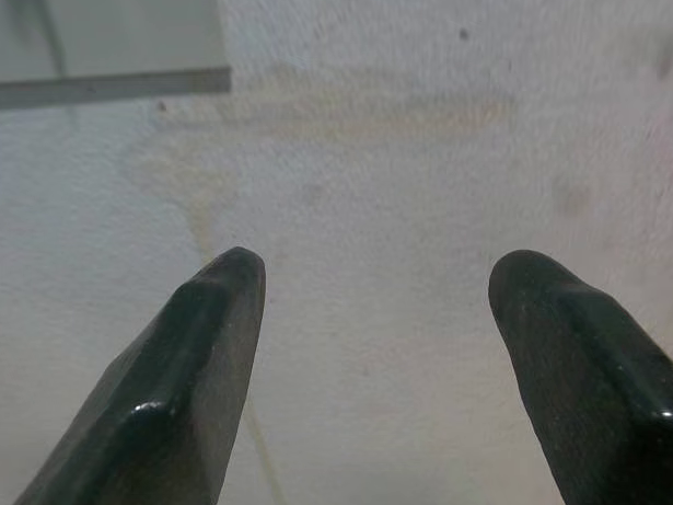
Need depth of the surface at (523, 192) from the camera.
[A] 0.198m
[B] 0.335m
A
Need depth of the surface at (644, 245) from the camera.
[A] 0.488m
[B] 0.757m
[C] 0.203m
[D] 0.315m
C
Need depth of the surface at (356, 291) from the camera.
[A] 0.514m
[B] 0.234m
B
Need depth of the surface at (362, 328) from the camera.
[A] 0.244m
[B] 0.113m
A
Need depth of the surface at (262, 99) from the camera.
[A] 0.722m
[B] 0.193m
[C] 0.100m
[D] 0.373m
B
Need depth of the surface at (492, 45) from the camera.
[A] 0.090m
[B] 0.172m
B
